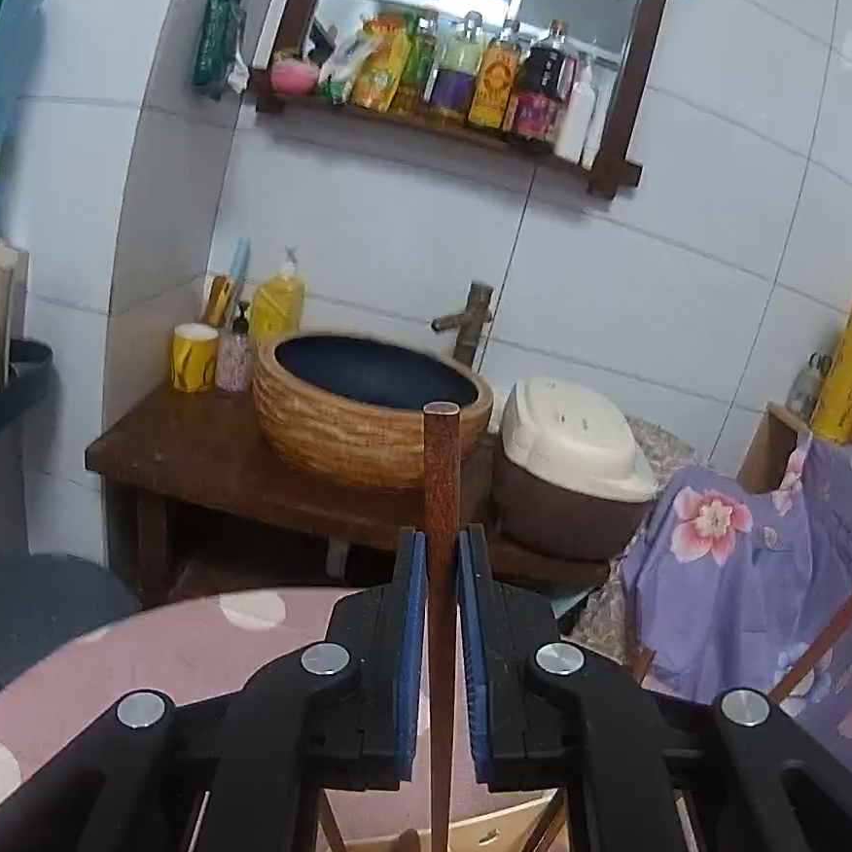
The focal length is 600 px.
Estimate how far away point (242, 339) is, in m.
1.026
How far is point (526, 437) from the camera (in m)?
0.784
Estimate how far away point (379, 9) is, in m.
0.984
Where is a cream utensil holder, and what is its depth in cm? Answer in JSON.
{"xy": [497, 838], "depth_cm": 27.2}
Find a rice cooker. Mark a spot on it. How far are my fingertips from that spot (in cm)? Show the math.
Where the fingertips would meet: at (441, 547), depth ~ 13.1 cm
Rice cooker: at (573, 475), depth ~ 75.1 cm
Forward = object depth - fingertip depth = 75.1 - 13.1 = 62.0 cm
Right of the fingertips ~ 16.9 cm
Down from the fingertips ~ 7.2 cm
Total distance = sqrt(forward**2 + right**2 + down**2) = sqrt(62.0**2 + 16.9**2 + 7.2**2) = 64.7 cm
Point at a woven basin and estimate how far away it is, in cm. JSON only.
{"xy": [340, 400], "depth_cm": 78.2}
